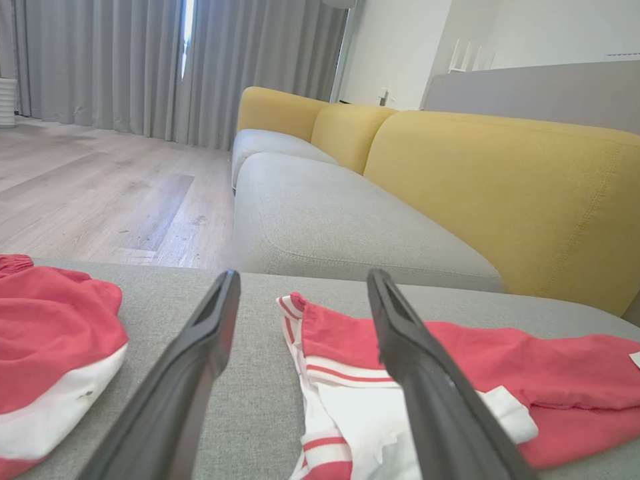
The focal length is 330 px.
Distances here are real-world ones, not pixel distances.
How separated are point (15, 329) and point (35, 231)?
116.3 centimetres

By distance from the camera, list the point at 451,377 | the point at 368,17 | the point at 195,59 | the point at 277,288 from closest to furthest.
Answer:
1. the point at 451,377
2. the point at 277,288
3. the point at 368,17
4. the point at 195,59

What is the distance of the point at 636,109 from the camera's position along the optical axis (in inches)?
33.50

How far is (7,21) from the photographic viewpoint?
2.55 meters

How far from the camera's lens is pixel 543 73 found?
1131mm

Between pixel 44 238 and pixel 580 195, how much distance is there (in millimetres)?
1472

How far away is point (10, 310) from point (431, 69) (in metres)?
1.99

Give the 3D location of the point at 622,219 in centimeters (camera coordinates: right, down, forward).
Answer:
(58.9, -4.0, 64.8)

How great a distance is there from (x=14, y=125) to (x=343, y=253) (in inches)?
124.08

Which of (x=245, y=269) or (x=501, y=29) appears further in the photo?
(x=501, y=29)

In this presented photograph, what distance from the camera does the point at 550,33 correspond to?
1416 millimetres

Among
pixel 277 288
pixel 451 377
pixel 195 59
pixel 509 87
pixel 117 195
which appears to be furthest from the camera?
pixel 195 59

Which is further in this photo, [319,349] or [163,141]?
[163,141]

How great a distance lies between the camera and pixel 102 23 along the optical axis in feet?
9.07

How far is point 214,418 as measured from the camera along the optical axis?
0.613ft

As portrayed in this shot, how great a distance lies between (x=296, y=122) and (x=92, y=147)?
154.4 centimetres

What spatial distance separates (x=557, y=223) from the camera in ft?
2.25

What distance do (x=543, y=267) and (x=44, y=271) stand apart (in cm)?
82.9

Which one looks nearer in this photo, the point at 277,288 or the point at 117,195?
the point at 277,288

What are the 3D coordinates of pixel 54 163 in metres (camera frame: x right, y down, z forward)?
(-1.533, -0.445, 1.774)

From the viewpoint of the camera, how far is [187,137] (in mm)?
3275

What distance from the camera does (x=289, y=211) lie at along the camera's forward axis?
2.349 feet

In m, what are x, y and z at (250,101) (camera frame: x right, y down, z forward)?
(-0.550, -1.093, 2.571)
